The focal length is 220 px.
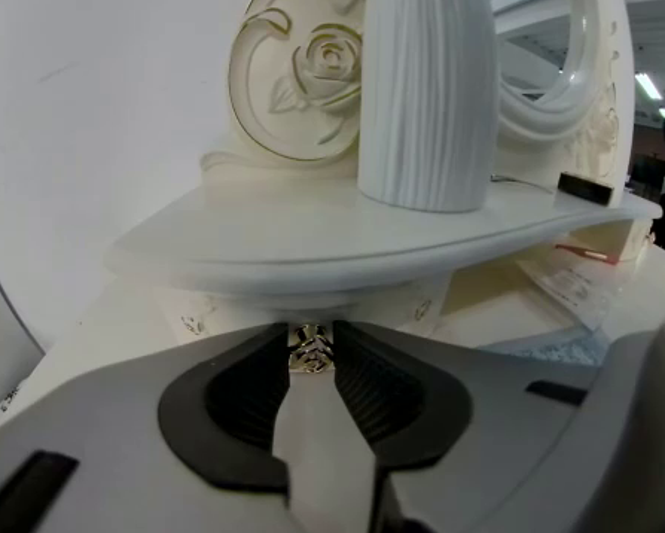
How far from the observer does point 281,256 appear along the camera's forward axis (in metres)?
0.082

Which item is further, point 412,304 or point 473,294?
point 473,294

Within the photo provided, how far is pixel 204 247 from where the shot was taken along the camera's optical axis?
9.8 centimetres

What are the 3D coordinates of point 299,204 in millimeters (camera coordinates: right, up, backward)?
(-19, 35, -124)

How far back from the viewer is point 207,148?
0.507 feet

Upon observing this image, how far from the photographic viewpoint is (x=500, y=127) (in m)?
0.176

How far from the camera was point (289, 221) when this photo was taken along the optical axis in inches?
4.49

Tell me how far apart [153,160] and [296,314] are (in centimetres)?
19.6

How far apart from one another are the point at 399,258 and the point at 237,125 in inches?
6.22

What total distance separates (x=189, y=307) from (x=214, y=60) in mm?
187

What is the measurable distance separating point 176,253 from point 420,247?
0.107 m

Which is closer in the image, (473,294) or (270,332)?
(270,332)

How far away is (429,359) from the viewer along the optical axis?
0.073m

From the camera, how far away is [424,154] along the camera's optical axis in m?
0.101

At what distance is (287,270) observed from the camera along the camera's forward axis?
0.079 meters

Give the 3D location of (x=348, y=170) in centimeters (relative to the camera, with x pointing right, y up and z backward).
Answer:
(1.6, 8.6, -19.0)

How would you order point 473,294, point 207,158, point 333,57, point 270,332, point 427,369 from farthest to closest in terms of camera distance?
point 473,294, point 207,158, point 333,57, point 270,332, point 427,369

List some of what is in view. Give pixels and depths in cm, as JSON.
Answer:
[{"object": "drawer", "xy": [226, 317], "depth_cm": 10.6}, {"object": "vase", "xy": [426, 36], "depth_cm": 6.9}, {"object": "shelf", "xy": [284, 249], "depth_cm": 8.6}]
